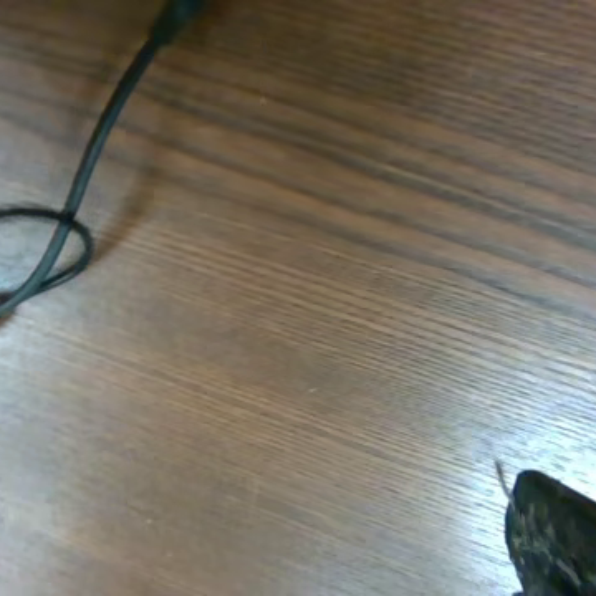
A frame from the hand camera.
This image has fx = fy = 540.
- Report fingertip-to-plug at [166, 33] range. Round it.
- 5 in
